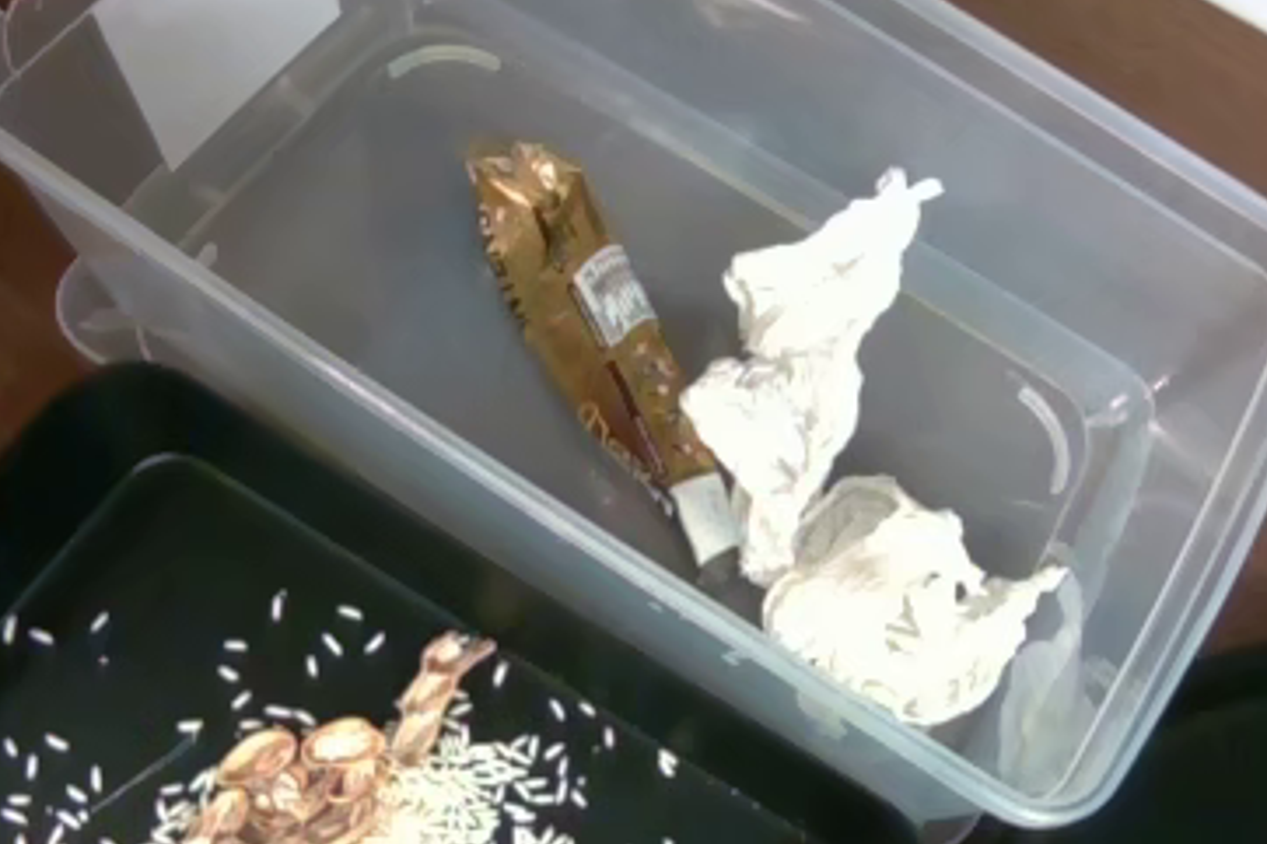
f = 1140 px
1. I'd like to know the width of the brown-gold wrapper at (579,306). [millimeters] Roughly is fine. Tell me briefly.
36 mm
2. What's the depth of the brown-gold wrapper at (579,306) in this frame in millimeters? Roughly is fine. Tell me briefly.
The camera is 354 mm from the brown-gold wrapper at (579,306).
3. Depth to the black tray at (152,516), please. [millimeters] Roughly is fine. Tell me briefly.
Maybe 333 mm.
